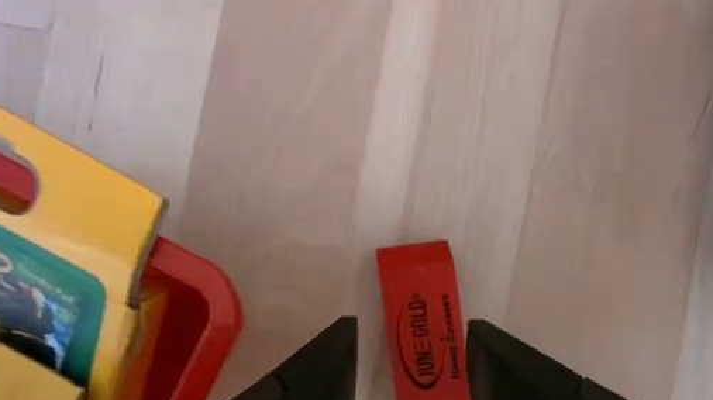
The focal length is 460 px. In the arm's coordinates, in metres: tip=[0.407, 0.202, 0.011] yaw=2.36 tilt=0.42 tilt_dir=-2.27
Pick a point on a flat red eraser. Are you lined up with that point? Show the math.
Flat red eraser: pixel (426, 335)
Spot straight below the gripper: (408, 333)
Gap right in the picture ≈ 0.005 m
Gap up in the picture ≈ -0.001 m
Picture right, in the arm's axes = (cos(yaw), sin(yaw)) = (cos(2.36), sin(2.36)) = (-0.710, 0.704)
Picture up, in the arm's axes = (-sin(yaw), cos(yaw)) = (-0.704, -0.710)
Move = gap right × picture right + gap up × picture up = 0.005 × (-0.710, 0.704) + (-0.001) × (-0.704, -0.710) = (-0.003, 0.004) m
New position = tip + move = (0.407, 0.202) + (-0.003, 0.004) = (0.404, 0.206) m
Distance to move = √((-0.003)² + 0.004²) = 0.005 m
Lined up (within 0.02 m)? 0.005 < 0.02, so yes
